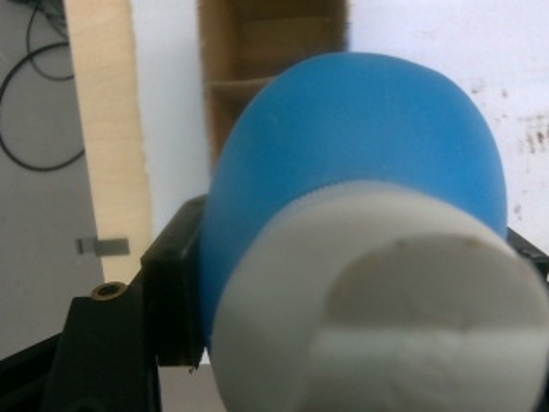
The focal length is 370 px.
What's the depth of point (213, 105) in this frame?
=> 26.1 centimetres
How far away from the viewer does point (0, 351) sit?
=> 125.6 centimetres
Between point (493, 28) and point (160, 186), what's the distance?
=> 40.4 centimetres
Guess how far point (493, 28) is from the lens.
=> 37.7 centimetres
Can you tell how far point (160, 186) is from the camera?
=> 44.7 centimetres
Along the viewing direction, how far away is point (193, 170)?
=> 43.9 centimetres
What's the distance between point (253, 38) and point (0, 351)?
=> 139.0 centimetres
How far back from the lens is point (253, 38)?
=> 40.2 centimetres
